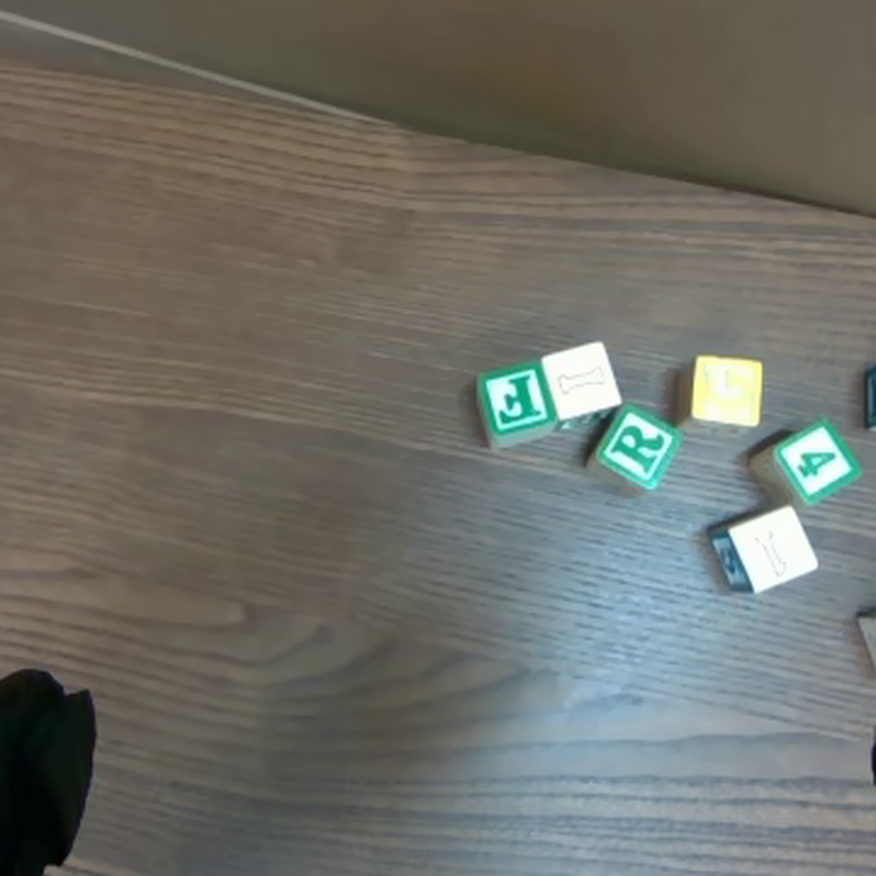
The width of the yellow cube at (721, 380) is 1.3 inches.
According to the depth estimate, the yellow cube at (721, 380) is 14.0 inches from the camera.
